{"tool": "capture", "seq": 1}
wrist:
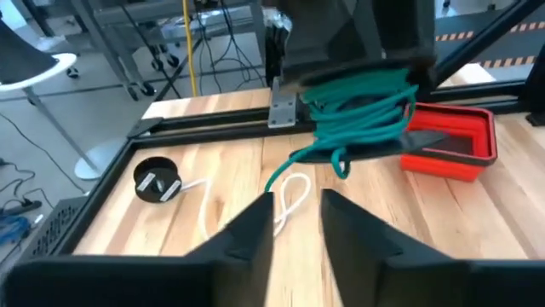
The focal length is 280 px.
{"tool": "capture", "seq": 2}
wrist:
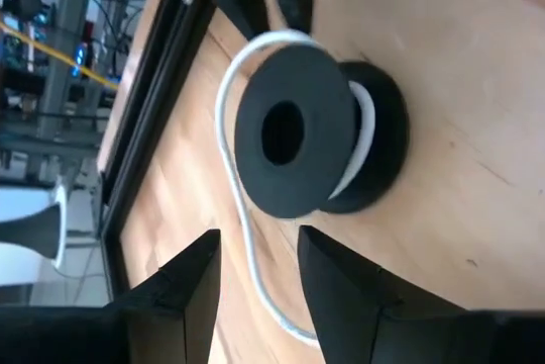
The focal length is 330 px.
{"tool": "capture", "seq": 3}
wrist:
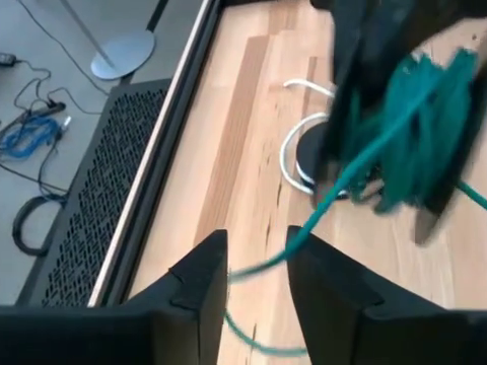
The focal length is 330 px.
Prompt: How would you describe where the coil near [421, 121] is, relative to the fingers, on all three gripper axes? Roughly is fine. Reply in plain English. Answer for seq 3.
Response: 0.04 meters to the right, 0.04 meters up and 0.01 meters back from the fingertips.

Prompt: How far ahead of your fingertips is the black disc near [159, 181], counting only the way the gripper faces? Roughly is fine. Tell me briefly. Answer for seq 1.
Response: About 0.28 meters.

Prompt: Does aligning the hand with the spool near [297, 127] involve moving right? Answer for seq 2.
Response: Yes

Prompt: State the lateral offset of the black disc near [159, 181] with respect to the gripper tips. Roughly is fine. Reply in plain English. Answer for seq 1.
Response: Roughly 0.19 meters to the left for the black disc near [159, 181].

